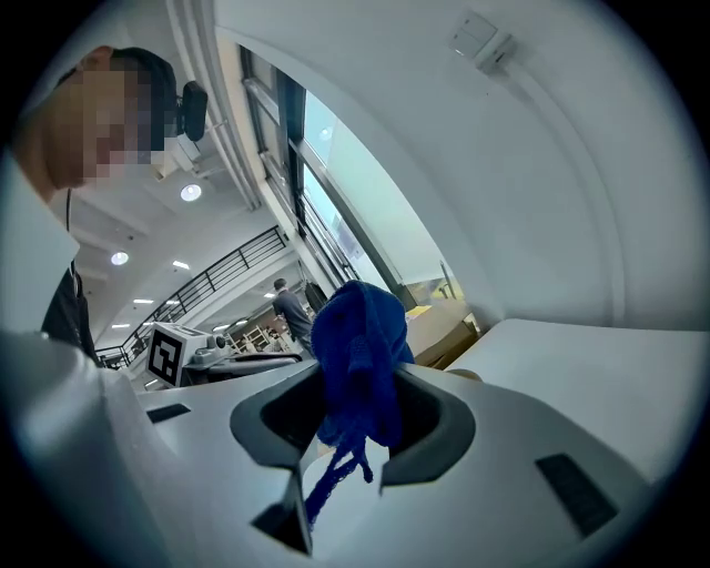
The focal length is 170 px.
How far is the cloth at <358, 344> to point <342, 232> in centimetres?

~177.8 cm.

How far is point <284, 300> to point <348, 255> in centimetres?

~103.4 cm.

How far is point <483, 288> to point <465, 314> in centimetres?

~8.1 cm.

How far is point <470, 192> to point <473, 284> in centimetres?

~22.8 cm.

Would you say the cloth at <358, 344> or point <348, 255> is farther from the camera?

Point <348, 255>.

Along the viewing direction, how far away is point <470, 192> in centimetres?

~28.3 cm.

